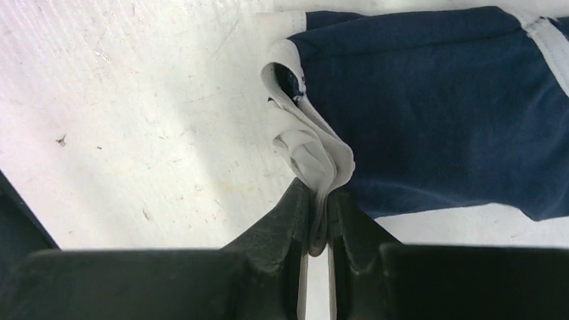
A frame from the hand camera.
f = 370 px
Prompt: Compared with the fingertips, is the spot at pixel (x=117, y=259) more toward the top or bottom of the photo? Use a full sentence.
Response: The spot at pixel (x=117, y=259) is nearer the bottom of the photo than the fingertips.

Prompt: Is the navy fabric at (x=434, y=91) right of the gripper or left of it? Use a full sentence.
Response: Measured against the claw, the navy fabric at (x=434, y=91) lies right.

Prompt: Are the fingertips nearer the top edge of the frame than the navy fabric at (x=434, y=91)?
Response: No.

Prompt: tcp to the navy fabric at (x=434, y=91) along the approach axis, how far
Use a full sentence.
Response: Measured along the approach axis, the fingertips are short of the navy fabric at (x=434, y=91) by 2.2 centimetres.

